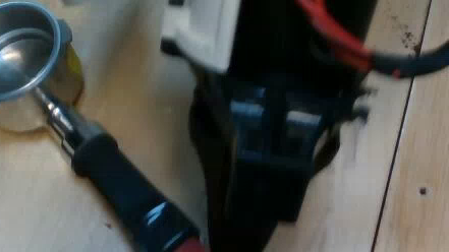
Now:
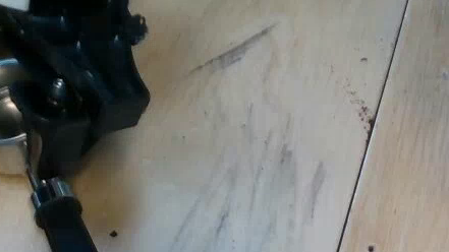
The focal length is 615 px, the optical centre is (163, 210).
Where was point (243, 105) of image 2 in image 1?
hidden
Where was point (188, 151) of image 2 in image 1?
hidden
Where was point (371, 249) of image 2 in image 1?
[422, 191]
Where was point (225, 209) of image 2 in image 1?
hidden
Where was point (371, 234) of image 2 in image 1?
[422, 174]
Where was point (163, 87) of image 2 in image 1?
hidden
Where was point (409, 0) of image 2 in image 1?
out of view
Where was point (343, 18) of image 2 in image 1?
out of view
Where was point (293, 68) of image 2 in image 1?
out of view
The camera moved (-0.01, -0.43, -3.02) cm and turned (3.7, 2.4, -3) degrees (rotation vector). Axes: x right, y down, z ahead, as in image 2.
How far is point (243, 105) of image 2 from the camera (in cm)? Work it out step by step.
Match in image 1: hidden, so can't triangulate
Depth ≈ 38.0 cm
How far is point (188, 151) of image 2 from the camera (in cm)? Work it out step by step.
Match in image 1: hidden, so can't triangulate
Depth ≈ 36.7 cm
